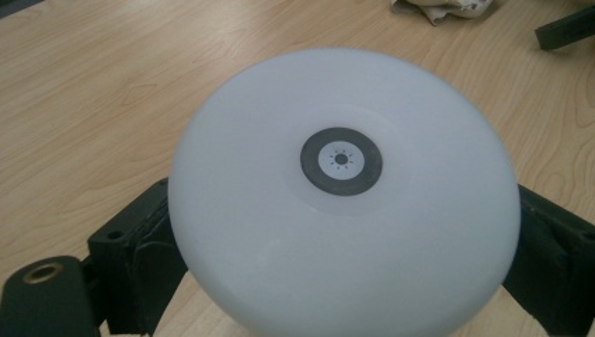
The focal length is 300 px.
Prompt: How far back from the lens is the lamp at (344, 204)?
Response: 6.1 cm

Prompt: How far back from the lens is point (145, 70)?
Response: 25.7 cm

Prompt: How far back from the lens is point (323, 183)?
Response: 6.3 cm

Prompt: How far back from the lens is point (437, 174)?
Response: 6.5 cm

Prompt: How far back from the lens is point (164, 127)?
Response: 22.6 cm

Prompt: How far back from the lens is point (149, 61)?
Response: 26.3 cm

